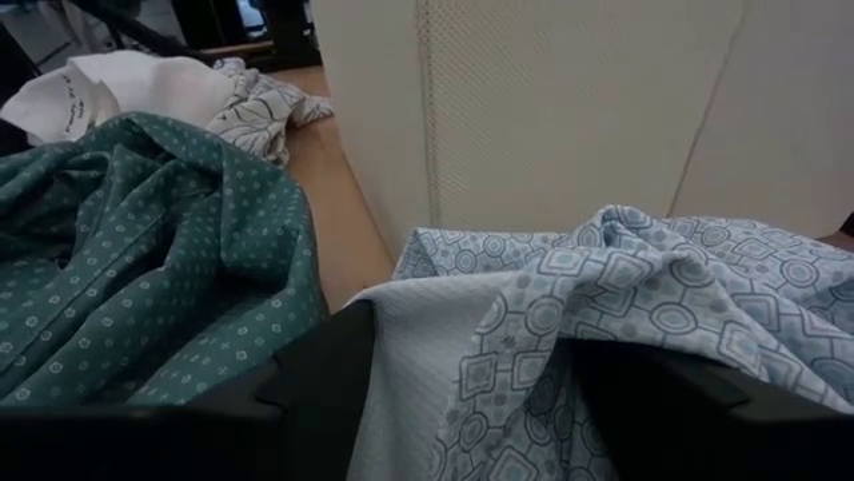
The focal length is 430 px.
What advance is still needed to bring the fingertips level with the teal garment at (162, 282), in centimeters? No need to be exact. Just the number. 7
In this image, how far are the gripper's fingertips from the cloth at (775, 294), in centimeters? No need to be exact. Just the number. 6
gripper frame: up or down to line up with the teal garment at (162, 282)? down
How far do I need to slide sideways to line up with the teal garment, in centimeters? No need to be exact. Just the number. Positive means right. -13
